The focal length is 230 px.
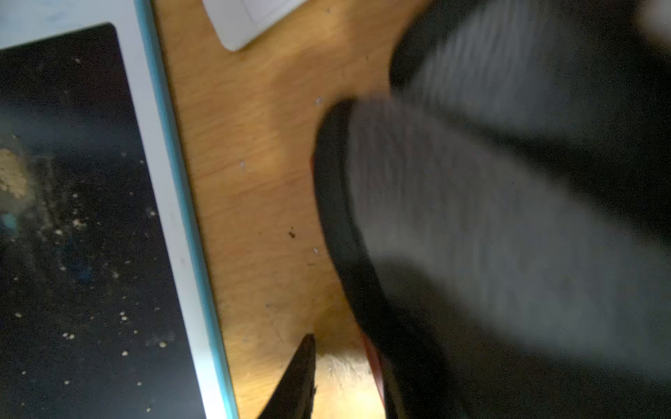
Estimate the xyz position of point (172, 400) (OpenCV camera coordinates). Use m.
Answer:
(-0.072, 0.074, 0.098)

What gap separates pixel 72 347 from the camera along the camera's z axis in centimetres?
9.8

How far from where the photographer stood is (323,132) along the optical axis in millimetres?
83

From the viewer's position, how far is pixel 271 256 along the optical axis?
8.8cm

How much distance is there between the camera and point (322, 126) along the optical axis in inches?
3.28

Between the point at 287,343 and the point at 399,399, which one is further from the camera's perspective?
the point at 287,343

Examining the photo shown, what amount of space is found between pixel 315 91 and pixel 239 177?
0.04m

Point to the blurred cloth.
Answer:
(472,217)

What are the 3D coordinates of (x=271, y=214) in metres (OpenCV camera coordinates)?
(-0.026, 0.001, 0.086)

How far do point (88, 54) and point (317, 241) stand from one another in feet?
0.34

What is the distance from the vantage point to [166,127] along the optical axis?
8.5 centimetres

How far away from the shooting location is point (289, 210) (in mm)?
86

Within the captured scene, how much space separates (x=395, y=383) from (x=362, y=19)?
0.11 metres

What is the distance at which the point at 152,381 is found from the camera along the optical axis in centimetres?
9.8

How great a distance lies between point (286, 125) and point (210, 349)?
0.09 meters

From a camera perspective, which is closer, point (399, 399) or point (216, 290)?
point (399, 399)

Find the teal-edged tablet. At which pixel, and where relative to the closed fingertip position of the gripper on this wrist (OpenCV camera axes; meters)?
(72,217), offset (-0.105, -0.048, -0.004)

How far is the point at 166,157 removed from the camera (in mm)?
86
